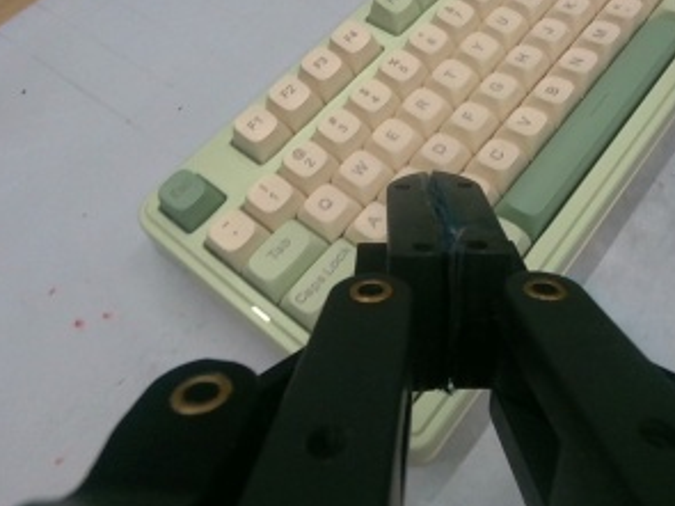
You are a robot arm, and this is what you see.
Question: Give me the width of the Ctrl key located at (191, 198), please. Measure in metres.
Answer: Something like 0.020 m.

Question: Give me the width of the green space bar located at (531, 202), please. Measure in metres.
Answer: Something like 0.016 m.

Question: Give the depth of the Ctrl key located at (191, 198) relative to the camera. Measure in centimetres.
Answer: It's 18.0 cm away.

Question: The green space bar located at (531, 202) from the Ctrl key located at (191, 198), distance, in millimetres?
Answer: About 121 mm apart.

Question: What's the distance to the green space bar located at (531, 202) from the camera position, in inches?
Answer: The depth is 6.7 in.

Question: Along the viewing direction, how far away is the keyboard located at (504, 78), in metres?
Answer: The depth is 0.197 m.

